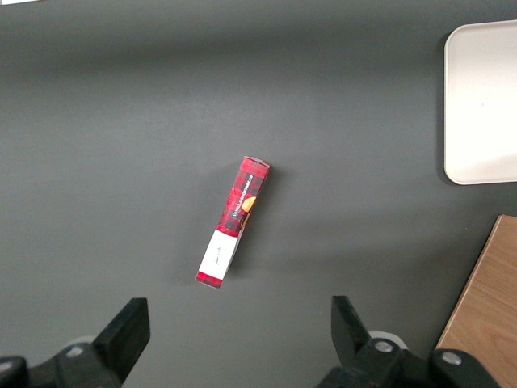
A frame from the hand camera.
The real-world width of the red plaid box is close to 3.9 centimeters.
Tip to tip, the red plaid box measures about 21.3 centimeters.
